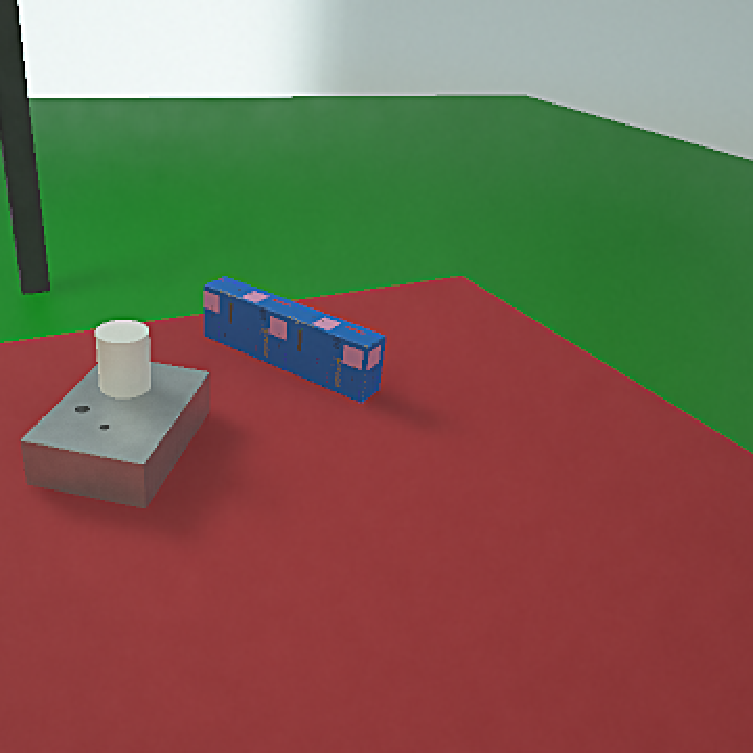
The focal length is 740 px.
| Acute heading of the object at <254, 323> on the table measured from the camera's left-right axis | 31° |
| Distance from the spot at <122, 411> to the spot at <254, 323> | 14.4 cm |
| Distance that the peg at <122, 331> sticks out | 3.7 cm |
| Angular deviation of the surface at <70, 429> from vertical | 90° |
